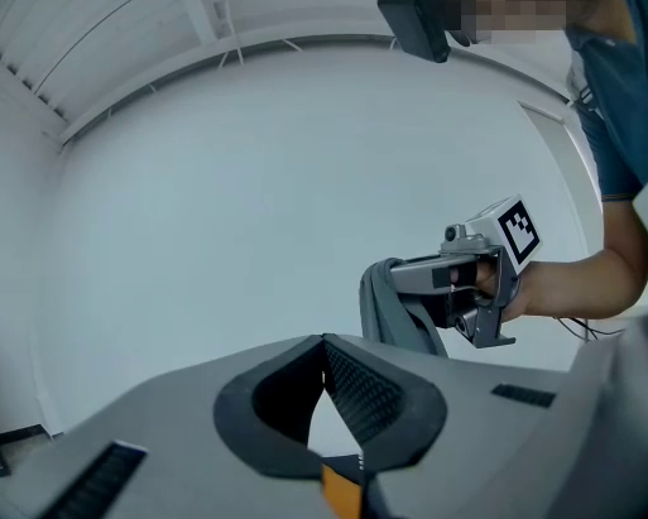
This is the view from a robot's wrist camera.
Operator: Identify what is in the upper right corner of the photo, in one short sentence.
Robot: It is a person wearing a blue short-sleeved top.
Operator: what is distance of point x=449, y=193 to the camera
I need it in cm. A rough figure will do.
Robot: Roughly 66 cm.
Operator: Please tell me the depth of the cloth at x=384, y=310 as seen from the camera. I need it in cm. A rough figure will do.
Robot: Roughly 18 cm.
Operator: whether point x=166, y=336 is farther from the viewer than point x=377, y=286
Robot: Yes.
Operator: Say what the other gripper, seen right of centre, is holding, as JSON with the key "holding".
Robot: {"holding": "grey cloth"}
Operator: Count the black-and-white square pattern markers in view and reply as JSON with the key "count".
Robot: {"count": 1}
Operator: Estimate how far the cloth at x=384, y=310 lies from point x=449, y=193 in the physical scene. I need it in cm. A rough figure will do.
Robot: Roughly 71 cm.
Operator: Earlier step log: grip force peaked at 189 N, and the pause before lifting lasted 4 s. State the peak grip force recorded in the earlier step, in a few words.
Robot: 189 N
